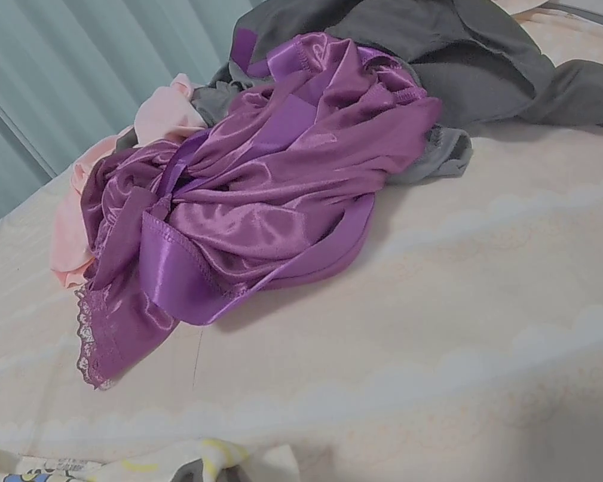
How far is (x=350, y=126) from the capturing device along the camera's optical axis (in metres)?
0.18

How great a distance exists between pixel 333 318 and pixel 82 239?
0.25 m

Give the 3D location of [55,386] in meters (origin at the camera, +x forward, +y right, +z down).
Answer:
(0.155, -0.169, 0.100)

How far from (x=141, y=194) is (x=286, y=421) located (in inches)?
6.37

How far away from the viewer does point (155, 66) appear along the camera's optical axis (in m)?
1.15

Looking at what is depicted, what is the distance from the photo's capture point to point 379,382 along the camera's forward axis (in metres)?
0.12

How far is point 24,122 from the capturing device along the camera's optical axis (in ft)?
3.58

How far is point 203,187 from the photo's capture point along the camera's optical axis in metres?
0.18

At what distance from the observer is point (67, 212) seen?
0.886ft

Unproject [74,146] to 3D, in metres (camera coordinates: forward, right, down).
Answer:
(1.236, -1.055, -0.520)

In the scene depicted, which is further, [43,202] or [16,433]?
[43,202]

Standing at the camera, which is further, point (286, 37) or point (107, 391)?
point (286, 37)

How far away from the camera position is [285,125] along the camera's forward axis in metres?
0.17

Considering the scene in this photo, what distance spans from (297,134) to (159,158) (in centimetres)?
9.4

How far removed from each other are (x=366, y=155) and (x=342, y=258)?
0.06 meters

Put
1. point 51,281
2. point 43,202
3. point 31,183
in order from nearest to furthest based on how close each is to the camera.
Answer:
point 51,281
point 43,202
point 31,183

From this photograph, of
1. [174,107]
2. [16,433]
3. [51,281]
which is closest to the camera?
[16,433]

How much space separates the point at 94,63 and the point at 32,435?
147.6 centimetres

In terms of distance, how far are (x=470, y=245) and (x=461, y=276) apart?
2.1cm

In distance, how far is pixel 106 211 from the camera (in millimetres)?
198

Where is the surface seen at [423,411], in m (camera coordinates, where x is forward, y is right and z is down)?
(0.103, 0.048, 0.058)

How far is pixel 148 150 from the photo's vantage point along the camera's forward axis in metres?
0.20

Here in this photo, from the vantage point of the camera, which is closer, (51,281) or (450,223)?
(450,223)
